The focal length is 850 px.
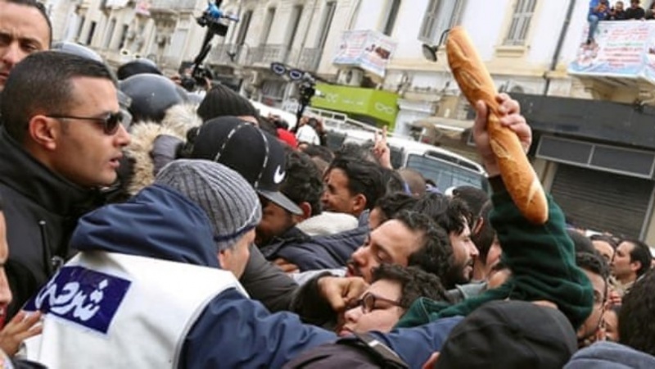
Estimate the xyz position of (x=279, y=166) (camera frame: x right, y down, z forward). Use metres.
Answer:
(-0.18, -0.07, 3.14)

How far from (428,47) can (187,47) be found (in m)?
20.4

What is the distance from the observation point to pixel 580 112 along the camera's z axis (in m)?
16.6

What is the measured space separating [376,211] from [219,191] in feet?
5.46

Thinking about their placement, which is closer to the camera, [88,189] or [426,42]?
[88,189]

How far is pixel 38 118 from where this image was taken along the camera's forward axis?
2559mm

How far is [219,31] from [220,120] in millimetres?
5612

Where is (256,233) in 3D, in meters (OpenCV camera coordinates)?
(-0.29, 0.20, 3.48)

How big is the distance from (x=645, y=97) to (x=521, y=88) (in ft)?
12.1

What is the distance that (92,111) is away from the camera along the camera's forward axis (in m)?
2.63

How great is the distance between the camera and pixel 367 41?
24156 mm

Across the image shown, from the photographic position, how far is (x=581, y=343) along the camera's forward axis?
3.07 meters

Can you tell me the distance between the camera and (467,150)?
2019cm

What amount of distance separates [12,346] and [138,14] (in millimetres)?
44571

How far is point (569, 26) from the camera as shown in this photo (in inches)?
722

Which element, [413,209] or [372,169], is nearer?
[413,209]

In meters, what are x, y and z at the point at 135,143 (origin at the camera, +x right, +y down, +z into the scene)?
(-0.69, -0.15, 3.07)

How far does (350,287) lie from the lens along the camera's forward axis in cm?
251

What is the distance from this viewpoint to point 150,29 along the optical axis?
4434 centimetres

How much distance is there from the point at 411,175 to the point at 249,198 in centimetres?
436

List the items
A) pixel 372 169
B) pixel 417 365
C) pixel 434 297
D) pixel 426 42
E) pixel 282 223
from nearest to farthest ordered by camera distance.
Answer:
pixel 417 365, pixel 434 297, pixel 282 223, pixel 372 169, pixel 426 42

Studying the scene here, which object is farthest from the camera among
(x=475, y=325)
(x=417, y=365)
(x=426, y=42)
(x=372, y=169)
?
(x=426, y=42)

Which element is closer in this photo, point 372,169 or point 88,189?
point 88,189
